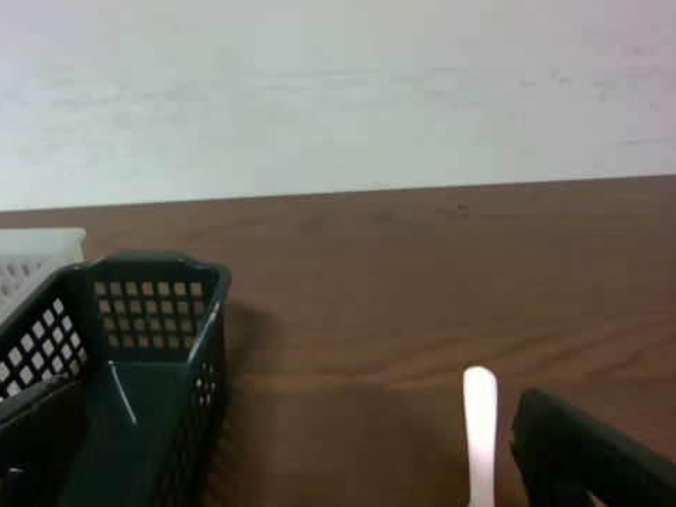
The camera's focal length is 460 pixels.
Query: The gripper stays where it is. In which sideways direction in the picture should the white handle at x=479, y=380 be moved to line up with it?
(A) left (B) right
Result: A
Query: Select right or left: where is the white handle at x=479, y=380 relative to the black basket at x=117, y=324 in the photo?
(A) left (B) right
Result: B
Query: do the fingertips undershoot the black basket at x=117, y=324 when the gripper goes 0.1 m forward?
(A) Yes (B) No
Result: A
